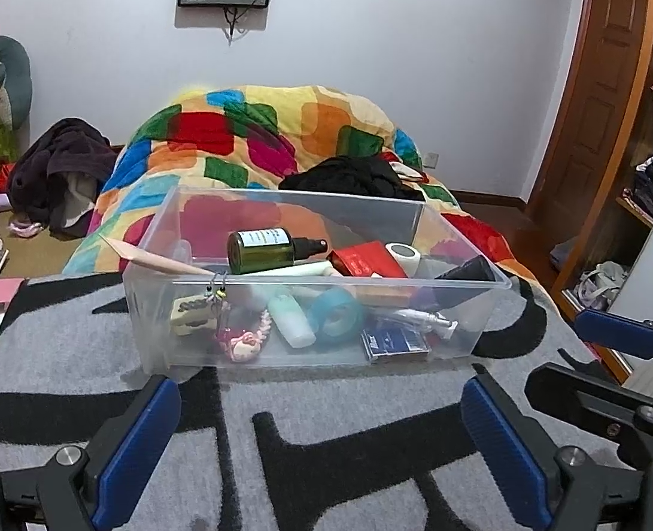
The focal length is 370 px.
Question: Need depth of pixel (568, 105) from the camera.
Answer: 183.5cm.

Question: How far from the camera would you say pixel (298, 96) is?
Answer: 90.6cm.

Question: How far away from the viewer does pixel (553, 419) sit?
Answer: 22.3cm.

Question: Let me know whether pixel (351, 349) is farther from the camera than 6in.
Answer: Yes.

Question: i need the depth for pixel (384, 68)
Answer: 168.4cm.

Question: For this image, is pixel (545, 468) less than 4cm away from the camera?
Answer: No.

